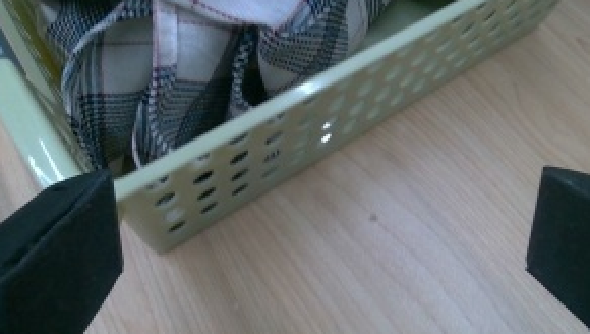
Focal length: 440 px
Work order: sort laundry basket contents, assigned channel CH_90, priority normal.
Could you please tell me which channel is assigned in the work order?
CH_90
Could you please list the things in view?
A pale green plastic basket, checked fabric, a wood-grain surface and two dark gripper fingers are in view.
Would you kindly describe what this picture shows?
The picture shows a light green perforated basket holding crumpled black-and-white checked cloth on a light wood-grain surface, with dark gripper fingers at the left and right edges.
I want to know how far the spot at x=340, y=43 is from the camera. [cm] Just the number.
18.3
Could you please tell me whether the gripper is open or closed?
It is open.
